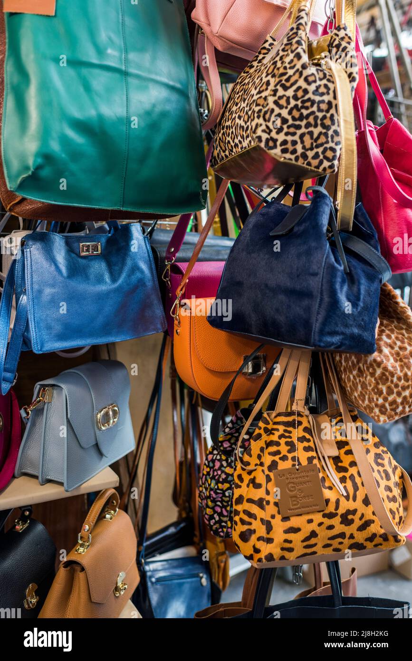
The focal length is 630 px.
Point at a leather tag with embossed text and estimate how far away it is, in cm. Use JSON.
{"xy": [299, 490], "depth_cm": 108.3}
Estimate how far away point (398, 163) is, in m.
1.159
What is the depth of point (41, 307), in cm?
113.5
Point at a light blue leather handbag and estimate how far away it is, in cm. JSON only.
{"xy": [76, 423], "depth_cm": 127.0}
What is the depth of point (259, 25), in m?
1.122
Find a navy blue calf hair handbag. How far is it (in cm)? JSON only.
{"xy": [303, 278], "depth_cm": 99.6}
